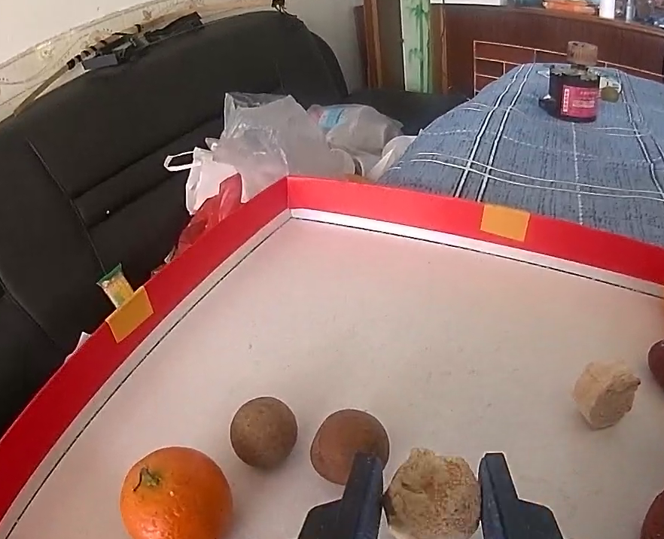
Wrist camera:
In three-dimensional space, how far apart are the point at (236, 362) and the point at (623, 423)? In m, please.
0.157 metres.

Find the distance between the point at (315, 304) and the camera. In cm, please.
21.6 centimetres.

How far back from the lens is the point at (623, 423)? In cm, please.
13.9 centimetres.

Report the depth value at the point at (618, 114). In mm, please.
457 millimetres.

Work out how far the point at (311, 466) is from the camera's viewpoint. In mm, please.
143 millimetres.

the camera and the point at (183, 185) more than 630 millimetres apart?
Yes.

